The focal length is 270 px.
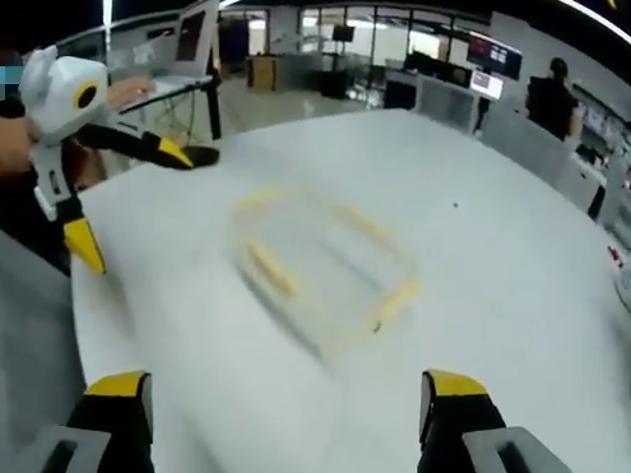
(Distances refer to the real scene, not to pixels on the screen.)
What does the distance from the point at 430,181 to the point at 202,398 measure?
528 millimetres

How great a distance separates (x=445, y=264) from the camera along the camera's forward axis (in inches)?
13.02

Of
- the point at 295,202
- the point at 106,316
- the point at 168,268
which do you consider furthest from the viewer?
the point at 295,202

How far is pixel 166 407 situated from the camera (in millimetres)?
168

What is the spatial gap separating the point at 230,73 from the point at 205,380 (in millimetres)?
5691

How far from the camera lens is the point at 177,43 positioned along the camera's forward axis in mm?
609

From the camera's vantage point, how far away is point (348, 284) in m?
0.293

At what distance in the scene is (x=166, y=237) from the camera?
32.7 cm

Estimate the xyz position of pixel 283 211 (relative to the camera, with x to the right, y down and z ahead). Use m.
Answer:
(-0.046, -0.037, 0.389)

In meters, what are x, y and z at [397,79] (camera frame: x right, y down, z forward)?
(1.347, -2.461, 3.610)

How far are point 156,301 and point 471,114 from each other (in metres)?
1.954

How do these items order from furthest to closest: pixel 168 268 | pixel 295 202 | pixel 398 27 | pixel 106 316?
pixel 398 27
pixel 295 202
pixel 168 268
pixel 106 316

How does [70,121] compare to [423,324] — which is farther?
[423,324]

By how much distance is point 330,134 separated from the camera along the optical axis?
670mm

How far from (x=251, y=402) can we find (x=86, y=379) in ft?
0.565

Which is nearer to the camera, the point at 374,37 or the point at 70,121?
the point at 70,121

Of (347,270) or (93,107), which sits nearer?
(93,107)

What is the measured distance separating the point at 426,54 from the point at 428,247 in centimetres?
518.0

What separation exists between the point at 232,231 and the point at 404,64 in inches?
206.11

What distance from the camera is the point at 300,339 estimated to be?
0.238 meters

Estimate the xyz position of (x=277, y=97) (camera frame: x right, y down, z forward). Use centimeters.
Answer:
(-59.3, -237.0, 412.2)

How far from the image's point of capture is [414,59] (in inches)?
152.55

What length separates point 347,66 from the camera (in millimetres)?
4554
